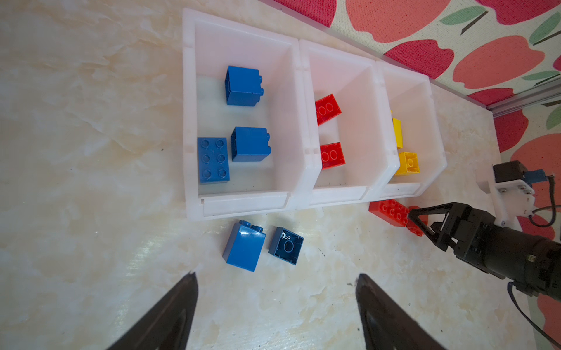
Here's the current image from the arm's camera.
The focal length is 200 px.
Measured from the fingertips, the small blue studded plastic brick at (287, 242) is 6 inches away.
The fingertips would come level with the tall blue brick at (248, 139) after a forward move of 6 inches.
Relative to the end effector, the tall blue brick at (248, 139) falls on the left.
